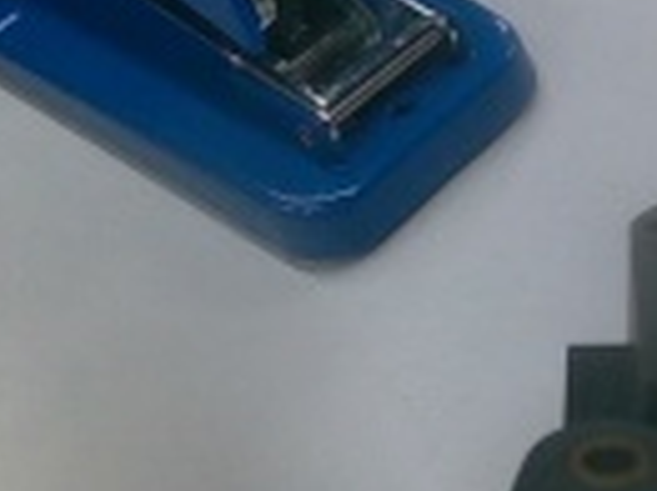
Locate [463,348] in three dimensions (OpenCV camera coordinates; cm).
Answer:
(1.8, 1.4, 14.6)

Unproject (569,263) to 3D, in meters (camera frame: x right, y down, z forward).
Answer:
(0.033, 0.003, 0.149)

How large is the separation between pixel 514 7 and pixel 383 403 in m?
0.08

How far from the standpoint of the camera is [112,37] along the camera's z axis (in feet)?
0.61

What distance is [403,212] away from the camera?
0.523 feet

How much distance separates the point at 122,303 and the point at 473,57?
0.06 metres

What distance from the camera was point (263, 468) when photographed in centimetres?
14.3

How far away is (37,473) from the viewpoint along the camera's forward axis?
0.15 metres

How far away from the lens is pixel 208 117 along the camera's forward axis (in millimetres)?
170

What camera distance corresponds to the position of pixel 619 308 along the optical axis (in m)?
0.14

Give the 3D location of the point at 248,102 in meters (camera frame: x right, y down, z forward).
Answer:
(-0.011, -0.021, 0.164)

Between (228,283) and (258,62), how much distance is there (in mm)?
31

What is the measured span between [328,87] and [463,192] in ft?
0.08

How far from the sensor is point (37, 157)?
19.0 centimetres

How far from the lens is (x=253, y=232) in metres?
0.17

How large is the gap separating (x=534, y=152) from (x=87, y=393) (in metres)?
0.07

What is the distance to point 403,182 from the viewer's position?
15.7cm

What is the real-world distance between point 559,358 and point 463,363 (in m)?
0.01
